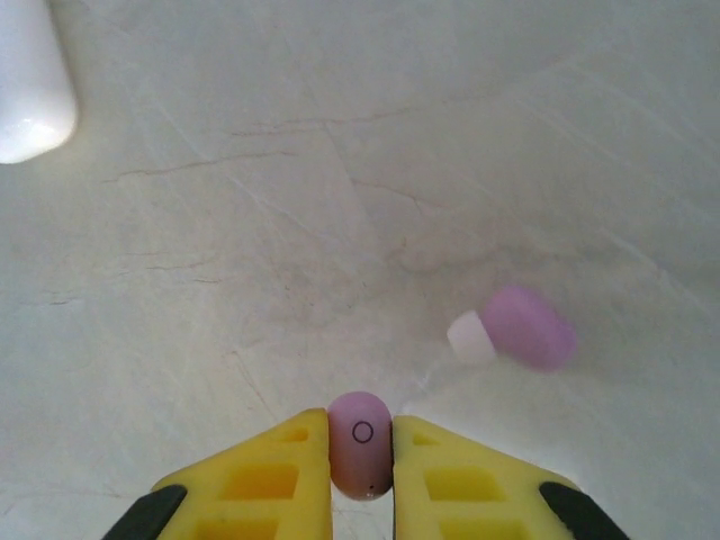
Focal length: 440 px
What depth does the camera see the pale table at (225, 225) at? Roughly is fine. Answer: 14 cm
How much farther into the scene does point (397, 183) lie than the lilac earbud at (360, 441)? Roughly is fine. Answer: 3 cm
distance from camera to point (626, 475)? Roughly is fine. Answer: 11 cm
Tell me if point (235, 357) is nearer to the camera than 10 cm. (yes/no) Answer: no
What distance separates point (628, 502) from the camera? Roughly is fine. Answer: 11 cm
